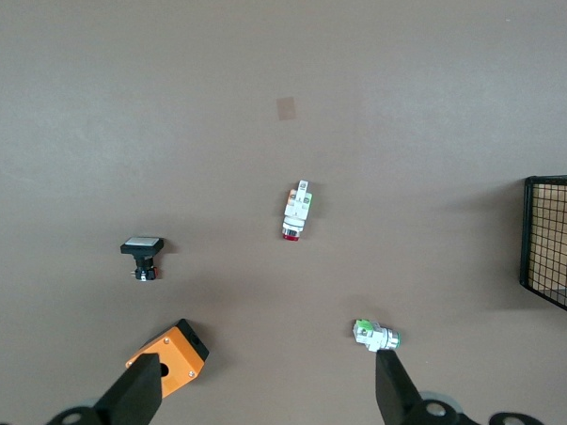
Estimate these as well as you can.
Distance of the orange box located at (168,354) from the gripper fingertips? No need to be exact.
38 centimetres.
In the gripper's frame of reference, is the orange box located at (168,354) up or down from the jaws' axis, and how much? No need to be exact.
Move the gripper 14 centimetres down.
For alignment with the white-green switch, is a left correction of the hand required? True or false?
false
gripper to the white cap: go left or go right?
The answer is left.
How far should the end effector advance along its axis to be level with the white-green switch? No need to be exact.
I'd say 33 centimetres.
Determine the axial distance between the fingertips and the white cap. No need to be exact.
The white cap: 34 centimetres.
